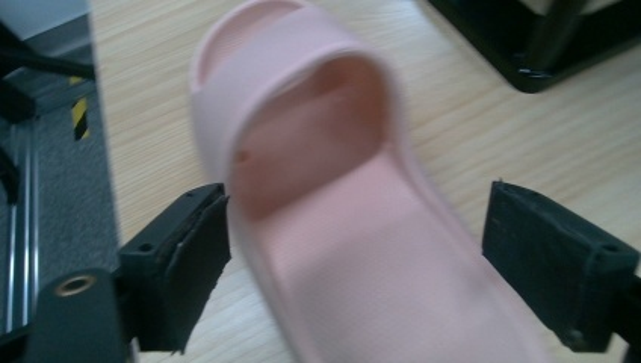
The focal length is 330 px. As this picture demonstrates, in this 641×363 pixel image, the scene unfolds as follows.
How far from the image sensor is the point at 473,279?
14.1 centimetres

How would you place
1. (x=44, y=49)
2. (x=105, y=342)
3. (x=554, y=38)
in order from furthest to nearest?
(x=44, y=49), (x=554, y=38), (x=105, y=342)

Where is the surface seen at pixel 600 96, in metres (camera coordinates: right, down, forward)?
(0.156, -0.047, 0.180)

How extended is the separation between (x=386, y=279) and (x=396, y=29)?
0.554 ft

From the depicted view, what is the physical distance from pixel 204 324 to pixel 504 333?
13.1 centimetres

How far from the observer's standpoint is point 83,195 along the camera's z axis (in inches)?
36.72

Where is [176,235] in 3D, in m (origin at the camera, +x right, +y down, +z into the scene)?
(-0.031, 0.012, 0.070)

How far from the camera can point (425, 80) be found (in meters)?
0.203

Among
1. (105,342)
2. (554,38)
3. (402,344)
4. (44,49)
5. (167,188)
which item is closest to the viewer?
(105,342)

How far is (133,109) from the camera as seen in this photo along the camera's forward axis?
0.753 ft

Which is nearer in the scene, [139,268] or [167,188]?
[139,268]

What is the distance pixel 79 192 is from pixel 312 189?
1.030m

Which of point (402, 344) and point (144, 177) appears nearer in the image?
point (402, 344)

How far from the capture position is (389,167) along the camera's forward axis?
0.178m

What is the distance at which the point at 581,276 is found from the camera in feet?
0.209

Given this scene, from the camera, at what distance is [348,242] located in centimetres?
16.4

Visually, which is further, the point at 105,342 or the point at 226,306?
the point at 226,306

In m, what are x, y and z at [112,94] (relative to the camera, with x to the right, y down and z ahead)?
(-0.152, -0.064, 0.239)

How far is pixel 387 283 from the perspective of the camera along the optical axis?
0.153 m

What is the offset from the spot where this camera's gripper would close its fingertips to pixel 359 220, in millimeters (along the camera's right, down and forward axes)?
(10, 13, 56)

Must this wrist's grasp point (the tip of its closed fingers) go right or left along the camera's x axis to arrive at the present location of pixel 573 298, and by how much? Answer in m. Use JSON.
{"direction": "right", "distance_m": 0.041}

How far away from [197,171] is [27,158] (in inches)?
46.83

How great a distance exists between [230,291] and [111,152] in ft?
0.428

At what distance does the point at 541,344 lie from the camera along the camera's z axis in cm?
12.0

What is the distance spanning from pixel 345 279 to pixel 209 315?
6.9 centimetres

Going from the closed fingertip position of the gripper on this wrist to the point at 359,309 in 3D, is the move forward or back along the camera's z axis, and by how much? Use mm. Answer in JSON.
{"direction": "forward", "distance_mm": 37}

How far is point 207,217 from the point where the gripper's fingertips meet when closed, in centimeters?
4.9
